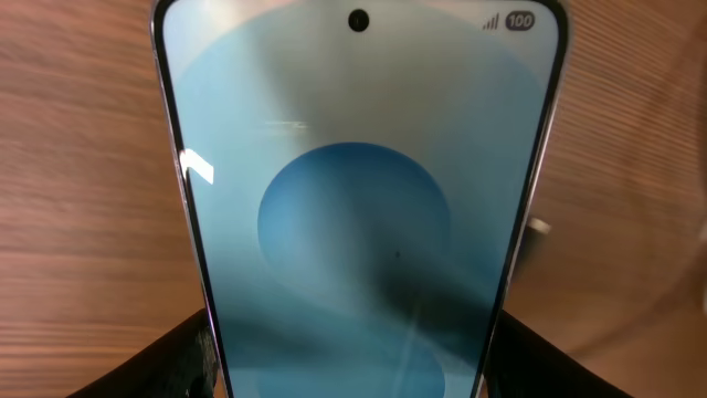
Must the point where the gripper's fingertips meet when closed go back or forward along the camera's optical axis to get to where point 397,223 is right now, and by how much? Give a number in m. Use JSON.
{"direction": "back", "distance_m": 0.019}

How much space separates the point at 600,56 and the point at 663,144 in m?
0.085

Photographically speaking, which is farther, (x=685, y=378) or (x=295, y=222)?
(x=685, y=378)

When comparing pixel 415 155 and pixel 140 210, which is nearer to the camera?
pixel 415 155

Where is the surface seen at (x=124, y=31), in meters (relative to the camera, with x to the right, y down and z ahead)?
(-0.076, -0.056, 0.117)

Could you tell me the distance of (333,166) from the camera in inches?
2.78

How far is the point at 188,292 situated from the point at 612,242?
0.268 m

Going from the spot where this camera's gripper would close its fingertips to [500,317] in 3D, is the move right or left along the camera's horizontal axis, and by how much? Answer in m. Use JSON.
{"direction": "right", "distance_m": 0.035}

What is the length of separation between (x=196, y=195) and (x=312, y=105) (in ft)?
0.096

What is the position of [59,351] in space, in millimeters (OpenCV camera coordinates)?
(-139, 71, 167)

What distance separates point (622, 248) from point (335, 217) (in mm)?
263

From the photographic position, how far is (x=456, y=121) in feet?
0.221

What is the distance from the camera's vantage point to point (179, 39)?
6.1 centimetres

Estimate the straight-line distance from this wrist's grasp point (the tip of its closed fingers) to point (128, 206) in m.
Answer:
0.108

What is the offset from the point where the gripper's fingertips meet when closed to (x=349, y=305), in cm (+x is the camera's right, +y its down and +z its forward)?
(0.0, -0.9, -1.2)

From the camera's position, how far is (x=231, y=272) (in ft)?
0.257

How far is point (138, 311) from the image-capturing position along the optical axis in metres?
0.169

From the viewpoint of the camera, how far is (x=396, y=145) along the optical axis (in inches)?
2.73

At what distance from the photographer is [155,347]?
0.229ft

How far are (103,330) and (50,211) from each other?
0.214 ft

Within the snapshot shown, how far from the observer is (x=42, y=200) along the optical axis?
13.5cm

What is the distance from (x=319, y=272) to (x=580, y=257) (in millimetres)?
230

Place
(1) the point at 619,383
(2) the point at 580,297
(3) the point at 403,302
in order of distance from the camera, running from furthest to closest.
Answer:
(1) the point at 619,383
(2) the point at 580,297
(3) the point at 403,302

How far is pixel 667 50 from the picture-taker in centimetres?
18.0

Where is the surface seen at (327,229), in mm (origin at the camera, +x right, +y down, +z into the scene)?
(-6, 6, 76)

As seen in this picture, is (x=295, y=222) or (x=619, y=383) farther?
(x=619, y=383)

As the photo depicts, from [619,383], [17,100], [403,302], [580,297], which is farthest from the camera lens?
[619,383]
